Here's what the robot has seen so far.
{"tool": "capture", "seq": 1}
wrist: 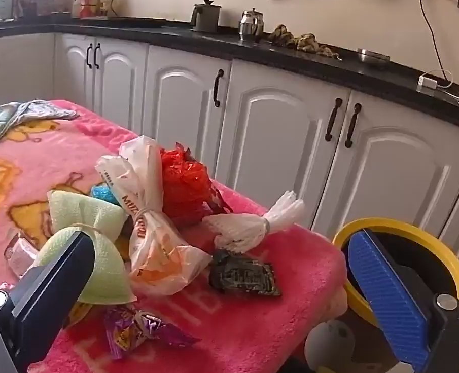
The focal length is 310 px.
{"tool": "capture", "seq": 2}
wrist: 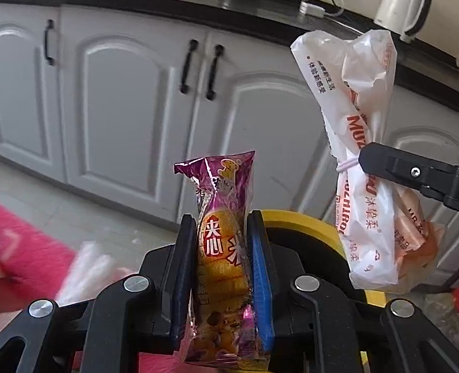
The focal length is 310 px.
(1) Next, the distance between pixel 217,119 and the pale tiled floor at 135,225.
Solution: 20.4 inches.
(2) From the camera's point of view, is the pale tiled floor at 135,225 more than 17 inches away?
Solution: Yep.
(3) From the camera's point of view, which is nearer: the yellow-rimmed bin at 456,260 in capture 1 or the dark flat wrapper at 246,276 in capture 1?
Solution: The dark flat wrapper.
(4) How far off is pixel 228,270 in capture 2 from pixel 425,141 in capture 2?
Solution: 28.4 inches.
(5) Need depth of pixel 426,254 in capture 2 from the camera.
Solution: 6.4 inches.
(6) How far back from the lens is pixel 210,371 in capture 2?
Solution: 10.7 inches.
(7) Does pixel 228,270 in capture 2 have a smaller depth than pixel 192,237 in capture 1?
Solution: Yep.
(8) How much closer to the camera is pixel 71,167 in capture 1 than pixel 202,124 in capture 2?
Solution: 10.4 inches.
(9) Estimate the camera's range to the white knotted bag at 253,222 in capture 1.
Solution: 14.0 inches.
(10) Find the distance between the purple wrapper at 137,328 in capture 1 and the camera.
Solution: 9.1 inches.
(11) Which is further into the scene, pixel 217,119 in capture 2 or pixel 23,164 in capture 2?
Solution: Pixel 23,164 in capture 2.
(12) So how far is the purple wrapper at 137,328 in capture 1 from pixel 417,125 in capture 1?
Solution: 31.0 inches.
